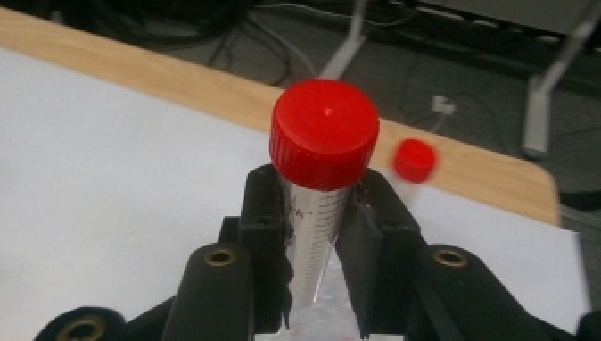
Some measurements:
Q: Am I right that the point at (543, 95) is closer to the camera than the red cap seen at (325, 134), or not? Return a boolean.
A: False
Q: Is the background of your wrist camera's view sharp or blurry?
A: The background looks somewhat soft and blurry.
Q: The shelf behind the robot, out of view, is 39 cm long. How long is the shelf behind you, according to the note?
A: The shelf is 39 cm long.
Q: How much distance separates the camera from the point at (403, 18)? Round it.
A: 1.88 metres
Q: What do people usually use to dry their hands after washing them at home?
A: A towel
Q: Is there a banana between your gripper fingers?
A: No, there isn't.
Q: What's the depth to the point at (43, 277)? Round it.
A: 0.25 metres
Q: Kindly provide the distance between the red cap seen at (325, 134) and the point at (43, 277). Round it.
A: 0.27 metres
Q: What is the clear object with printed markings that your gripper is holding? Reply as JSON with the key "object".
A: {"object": "capped plastic tube"}
